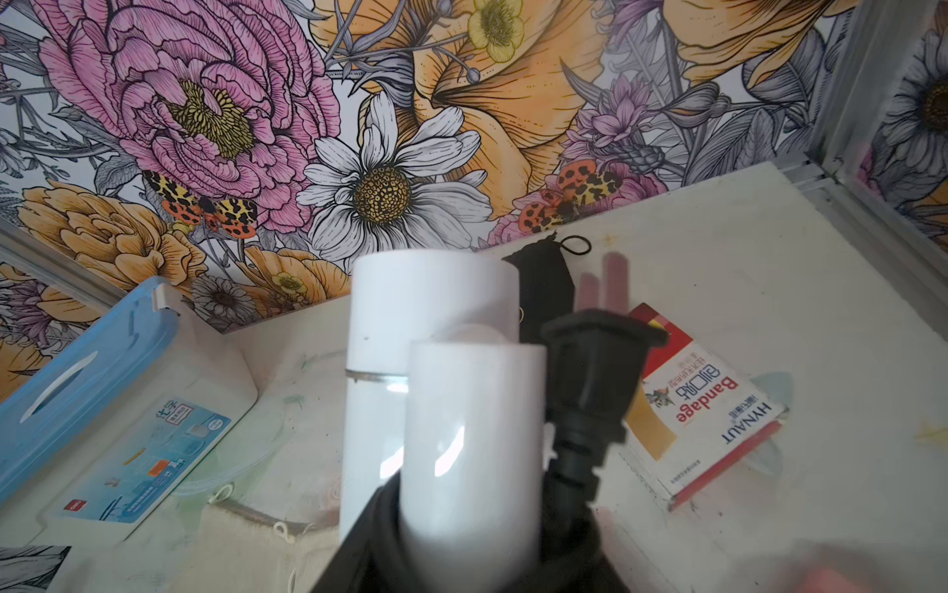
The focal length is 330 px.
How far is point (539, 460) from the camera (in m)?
0.07
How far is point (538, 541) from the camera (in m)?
0.07
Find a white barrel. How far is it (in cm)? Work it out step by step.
Location: (472, 470)
Edge pixels: (404, 461), (542, 466)
Size in pixels = √((542 - 404)² + (466 - 461)²) = 138 px
Real size ≈ 3.0 cm
Distance = focal length · real size / size in pixels = 330 · 3.0 / 138 = 7.2 cm
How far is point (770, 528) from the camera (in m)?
0.24
